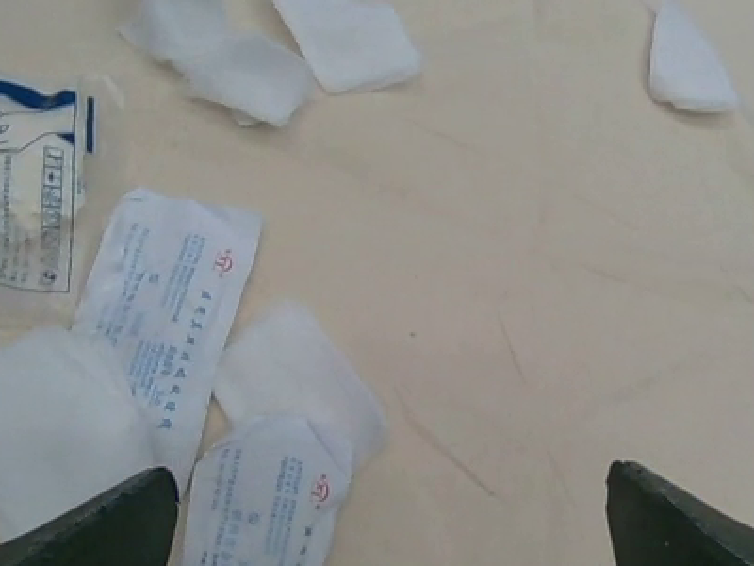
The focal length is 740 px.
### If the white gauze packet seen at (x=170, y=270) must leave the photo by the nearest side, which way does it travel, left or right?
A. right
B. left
B

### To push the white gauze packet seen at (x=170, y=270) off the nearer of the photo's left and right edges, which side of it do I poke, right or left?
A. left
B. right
B

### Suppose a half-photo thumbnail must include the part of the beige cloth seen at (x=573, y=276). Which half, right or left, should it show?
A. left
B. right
B

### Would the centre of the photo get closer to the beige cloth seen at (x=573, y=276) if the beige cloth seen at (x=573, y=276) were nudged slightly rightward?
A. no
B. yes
A

